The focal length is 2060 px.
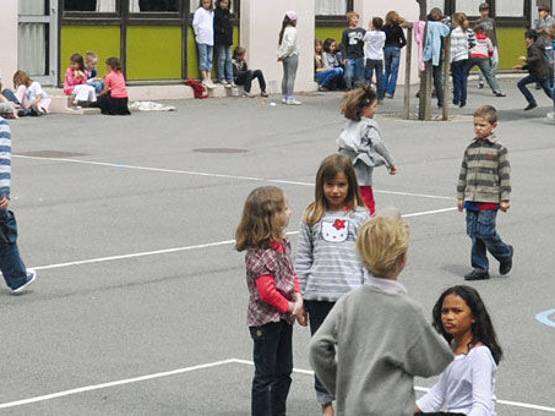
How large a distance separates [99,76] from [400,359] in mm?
27529

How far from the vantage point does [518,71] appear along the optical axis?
40.3 m

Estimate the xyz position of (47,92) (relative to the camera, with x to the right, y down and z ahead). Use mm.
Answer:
(-3462, -1748, 31565)

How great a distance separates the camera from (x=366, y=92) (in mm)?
13741

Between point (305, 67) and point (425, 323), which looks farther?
point (305, 67)

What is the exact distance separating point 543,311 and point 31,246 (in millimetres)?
4628

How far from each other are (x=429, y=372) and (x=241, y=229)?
76.8 inches

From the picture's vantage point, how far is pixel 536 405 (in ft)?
30.0

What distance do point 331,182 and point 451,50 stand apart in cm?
2263

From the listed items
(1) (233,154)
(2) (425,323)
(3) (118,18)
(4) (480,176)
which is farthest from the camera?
(3) (118,18)

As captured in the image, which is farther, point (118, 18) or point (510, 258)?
point (118, 18)

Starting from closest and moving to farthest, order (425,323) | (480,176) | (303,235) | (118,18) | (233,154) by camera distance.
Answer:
1. (425,323)
2. (303,235)
3. (480,176)
4. (233,154)
5. (118,18)

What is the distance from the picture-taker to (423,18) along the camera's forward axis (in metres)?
29.3

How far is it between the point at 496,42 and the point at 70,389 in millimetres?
29144

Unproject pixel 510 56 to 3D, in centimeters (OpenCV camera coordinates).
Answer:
(458, -298, 4041)

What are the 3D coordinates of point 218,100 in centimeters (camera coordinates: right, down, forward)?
(-93, -170, 3298)

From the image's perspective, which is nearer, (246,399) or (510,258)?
(246,399)

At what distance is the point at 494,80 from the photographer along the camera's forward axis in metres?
32.7

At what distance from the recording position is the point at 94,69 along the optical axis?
31.3 meters

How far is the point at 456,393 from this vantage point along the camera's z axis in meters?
6.49

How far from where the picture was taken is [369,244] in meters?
6.71

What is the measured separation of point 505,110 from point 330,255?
896 inches

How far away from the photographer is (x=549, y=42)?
31354 millimetres
